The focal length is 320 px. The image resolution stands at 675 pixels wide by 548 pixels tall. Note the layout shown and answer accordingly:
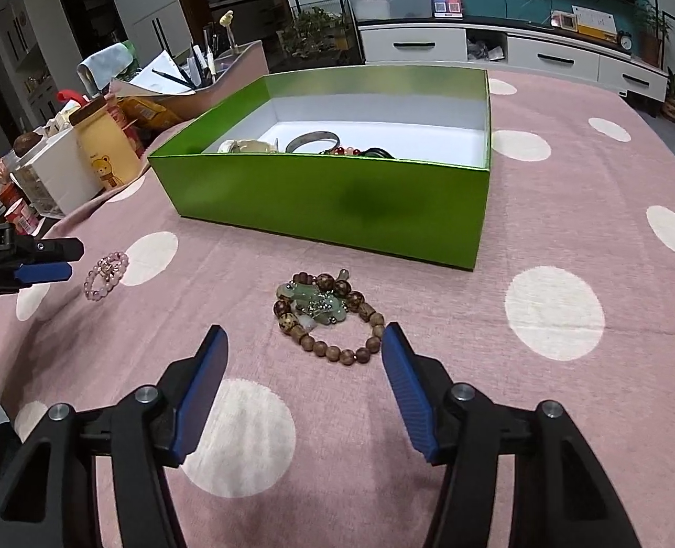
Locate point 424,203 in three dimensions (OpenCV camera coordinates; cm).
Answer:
(4.8, -3.8, 17.0)

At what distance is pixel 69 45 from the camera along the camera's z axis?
6.136ft

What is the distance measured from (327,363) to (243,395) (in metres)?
0.051

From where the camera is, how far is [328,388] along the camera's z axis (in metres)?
0.163

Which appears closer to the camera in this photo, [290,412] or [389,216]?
[290,412]

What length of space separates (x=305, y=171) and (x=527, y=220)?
0.556ft

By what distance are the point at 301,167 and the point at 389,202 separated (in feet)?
0.185

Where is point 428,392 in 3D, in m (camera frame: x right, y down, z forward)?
(0.025, 0.033, 0.082)

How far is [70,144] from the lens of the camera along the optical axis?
0.328 metres

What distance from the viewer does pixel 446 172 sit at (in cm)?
15.0

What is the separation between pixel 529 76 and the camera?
0.406 m

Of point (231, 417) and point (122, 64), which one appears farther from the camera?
point (122, 64)

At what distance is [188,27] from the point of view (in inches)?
71.88

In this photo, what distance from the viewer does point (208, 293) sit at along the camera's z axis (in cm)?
22.0

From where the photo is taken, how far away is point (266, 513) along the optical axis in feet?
0.398

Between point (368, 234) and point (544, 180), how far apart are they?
18.1 cm
